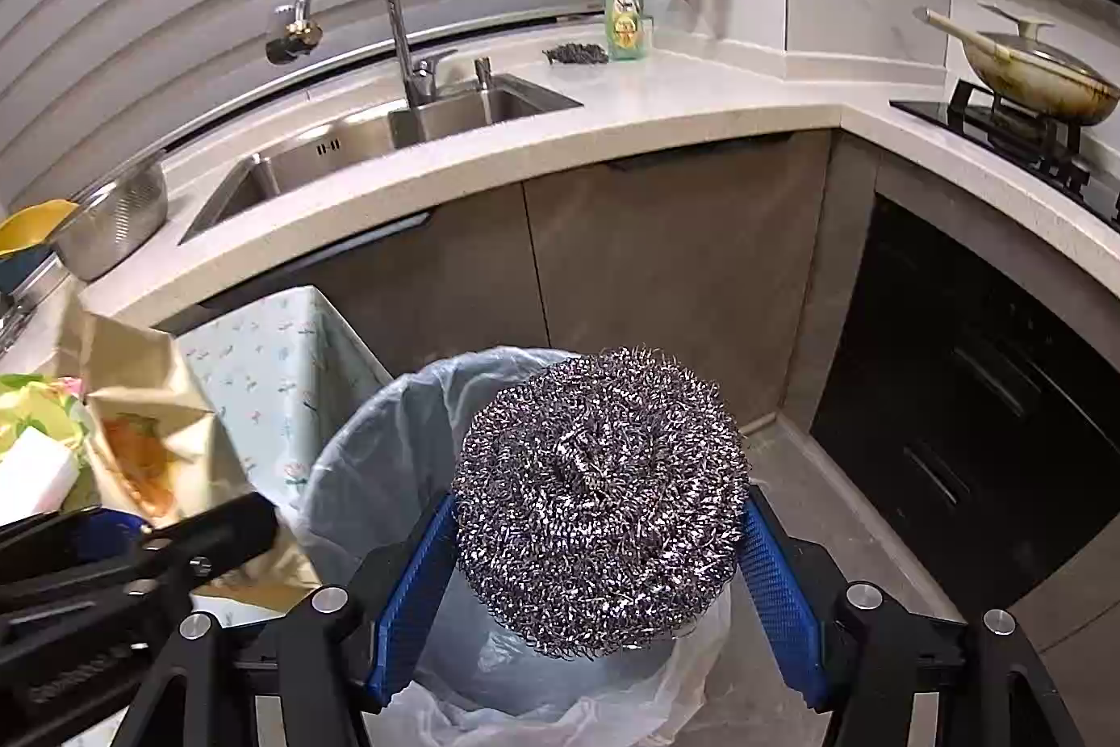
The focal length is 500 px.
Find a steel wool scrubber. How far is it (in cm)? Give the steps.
Location: (600, 480)
Endpoints: (458, 534), (747, 472)
Apparent size = √((747 − 458)² + (534 − 472)²) = 296 px
Actual size ≈ 6.7 cm
Distance = focal length × actual size / apparent size = 500 × 6.7 / 296 = 11.3 cm
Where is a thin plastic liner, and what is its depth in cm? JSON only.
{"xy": [502, 725], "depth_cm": 17.1}
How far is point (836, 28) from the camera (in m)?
0.668
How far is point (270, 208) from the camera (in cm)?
47.0
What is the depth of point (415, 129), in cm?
82.0
